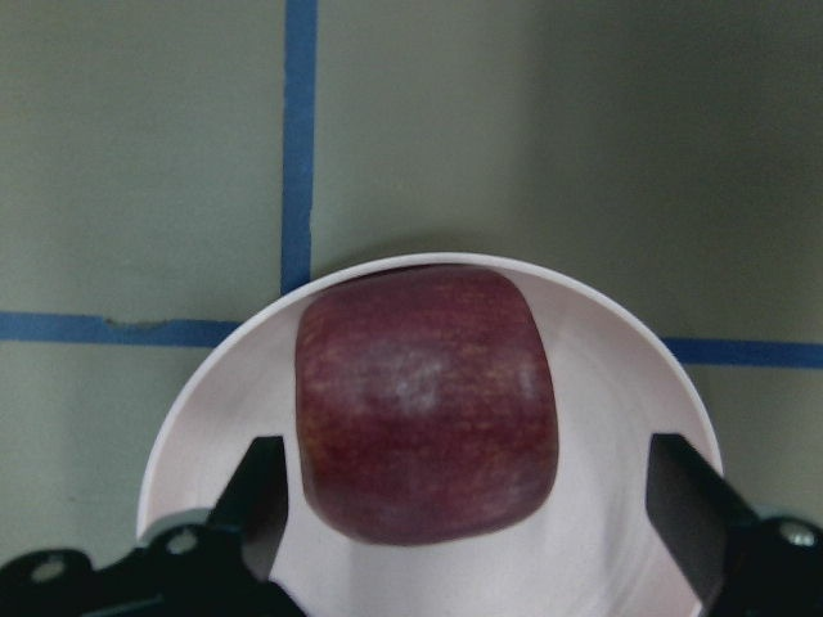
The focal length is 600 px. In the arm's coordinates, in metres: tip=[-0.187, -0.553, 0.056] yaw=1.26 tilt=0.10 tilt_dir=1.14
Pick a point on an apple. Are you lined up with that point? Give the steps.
Apple: at (427, 417)
Where the gripper would land: (465, 452)
Error right in the image ≈ -0.011 m
Error up in the image ≈ 0.019 m
Image right, in the arm's axes = (cos(yaw), sin(yaw)) = (cos(1.26), sin(1.26)) = (0.306, 0.952)
Image up, in the arm's axes = (-sin(yaw), cos(yaw)) = (-0.952, 0.306)
Move = error right × image right + error up × image up = -0.011 × (0.306, 0.952) + 0.019 × (-0.952, 0.306) = (-0.021, -0.005) m
Goal = tip + move = (-0.187, -0.553) + (-0.021, -0.005) = (-0.208, -0.558) m
Length of the move = √((-0.021)² + (-0.005)²) = 0.022 m
Lined up (within 0.02 m)? 0.022 ≥ 0.02, so no
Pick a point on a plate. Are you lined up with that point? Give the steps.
Plate: at (587, 555)
Where the gripper would land: (465, 452)
Error right in the image ≈ 0.057 m
Error up in the image ≈ -0.075 m
Image right, in the arm's axes = (cos(yaw), sin(yaw)) = (cos(1.26), sin(1.26)) = (0.306, 0.952)
Image up, in the arm's axes = (-sin(yaw), cos(yaw)) = (-0.952, 0.306)
Move = error right × image right + error up × image up = 0.057 × (0.306, 0.952) + (-0.075) × (-0.952, 0.306) = (0.089, 0.031) m
Goal = tip + move = (-0.187, -0.553) + (0.089, 0.031) = (-0.098, -0.522) m
Length of the move = √(0.089² + 0.031²) = 0.094 m
Lined up (within 0.02 m)? 0.094 ≥ 0.02, so no
